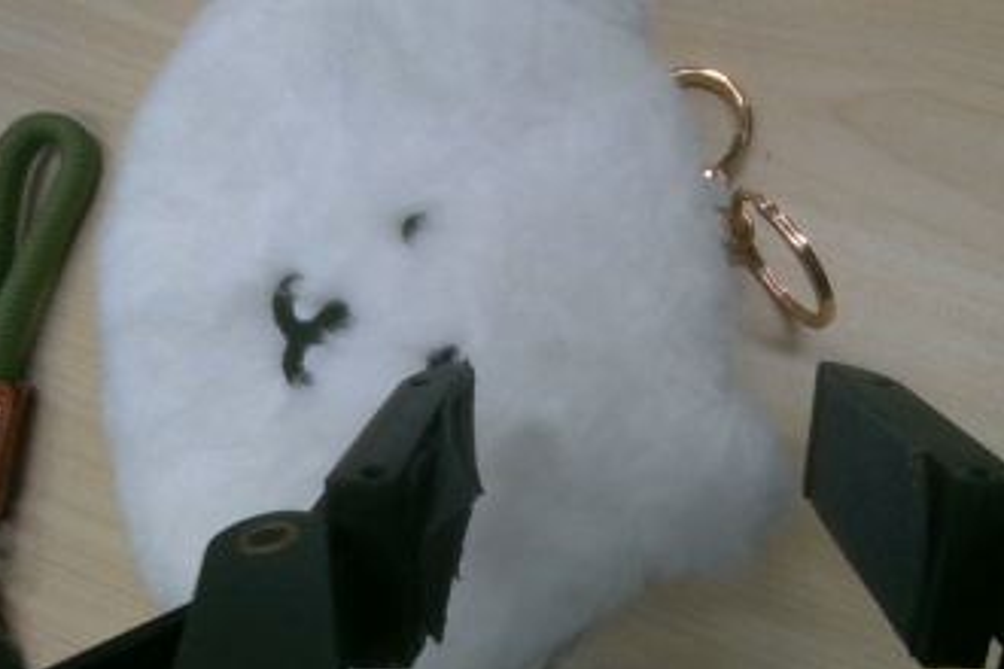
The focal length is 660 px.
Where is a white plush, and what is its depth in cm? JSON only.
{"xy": [427, 305], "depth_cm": 13.6}
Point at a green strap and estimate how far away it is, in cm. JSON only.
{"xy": [22, 229], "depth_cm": 16.9}
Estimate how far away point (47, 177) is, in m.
0.170
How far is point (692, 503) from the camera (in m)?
0.127
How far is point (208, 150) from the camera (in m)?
0.144
